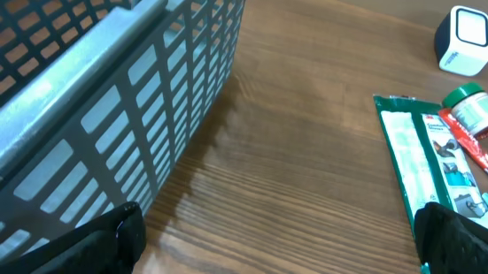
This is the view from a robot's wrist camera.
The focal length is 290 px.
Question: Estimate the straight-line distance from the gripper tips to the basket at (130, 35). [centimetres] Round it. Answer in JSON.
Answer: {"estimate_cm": 10}

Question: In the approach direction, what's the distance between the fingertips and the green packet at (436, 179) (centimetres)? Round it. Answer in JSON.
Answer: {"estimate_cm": 27}

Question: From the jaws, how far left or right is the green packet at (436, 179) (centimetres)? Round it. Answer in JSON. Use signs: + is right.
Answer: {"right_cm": 22}

